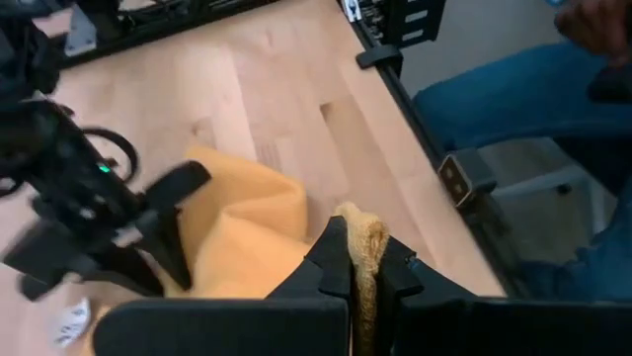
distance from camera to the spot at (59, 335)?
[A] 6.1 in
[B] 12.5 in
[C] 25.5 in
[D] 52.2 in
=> [B] 12.5 in
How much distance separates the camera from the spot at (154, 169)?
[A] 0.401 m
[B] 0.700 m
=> [A] 0.401 m
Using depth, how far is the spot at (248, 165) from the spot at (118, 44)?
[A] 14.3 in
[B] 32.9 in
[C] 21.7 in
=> [A] 14.3 in
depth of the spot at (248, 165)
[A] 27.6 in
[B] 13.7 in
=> [B] 13.7 in
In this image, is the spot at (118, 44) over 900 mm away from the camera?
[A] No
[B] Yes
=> [A] No
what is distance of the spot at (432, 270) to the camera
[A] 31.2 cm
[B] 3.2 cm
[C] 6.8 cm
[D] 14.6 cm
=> [C] 6.8 cm
